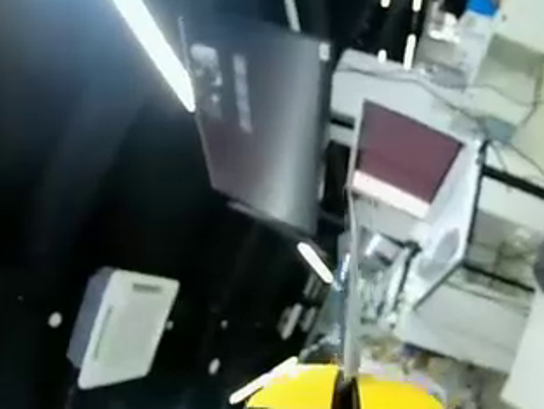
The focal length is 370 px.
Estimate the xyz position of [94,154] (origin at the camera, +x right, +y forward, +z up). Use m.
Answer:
(-1.120, 2.101, 0.306)

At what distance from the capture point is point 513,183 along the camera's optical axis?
0.725 meters

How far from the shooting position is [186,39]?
72.5 cm

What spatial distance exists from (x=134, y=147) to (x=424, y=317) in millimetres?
2050

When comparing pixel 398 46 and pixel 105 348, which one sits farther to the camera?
pixel 398 46

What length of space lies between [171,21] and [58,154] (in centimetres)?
110.6

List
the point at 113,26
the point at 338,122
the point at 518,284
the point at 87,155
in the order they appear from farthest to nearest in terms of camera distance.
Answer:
the point at 87,155
the point at 113,26
the point at 518,284
the point at 338,122

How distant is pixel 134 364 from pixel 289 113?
8.594 ft

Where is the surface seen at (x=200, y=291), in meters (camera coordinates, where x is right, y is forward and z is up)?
(-0.727, 3.564, -0.855)

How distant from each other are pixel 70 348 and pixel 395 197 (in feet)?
8.013

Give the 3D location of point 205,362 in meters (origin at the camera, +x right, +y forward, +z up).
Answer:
(-0.833, 4.016, -1.836)

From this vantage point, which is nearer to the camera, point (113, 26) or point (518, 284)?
point (518, 284)

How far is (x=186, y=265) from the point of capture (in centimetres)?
325.8

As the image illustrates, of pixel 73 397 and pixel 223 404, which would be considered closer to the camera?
pixel 73 397

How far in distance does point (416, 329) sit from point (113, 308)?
1874 mm

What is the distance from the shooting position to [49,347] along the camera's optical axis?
84.21 inches

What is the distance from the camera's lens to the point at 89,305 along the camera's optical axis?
2.203 metres

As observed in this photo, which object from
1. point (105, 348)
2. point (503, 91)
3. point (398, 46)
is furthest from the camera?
point (398, 46)

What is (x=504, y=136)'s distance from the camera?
10.802ft

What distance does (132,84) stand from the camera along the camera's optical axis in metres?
2.143

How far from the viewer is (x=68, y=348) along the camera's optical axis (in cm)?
227.1

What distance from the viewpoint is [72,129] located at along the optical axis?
1899 mm

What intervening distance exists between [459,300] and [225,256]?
2566 millimetres
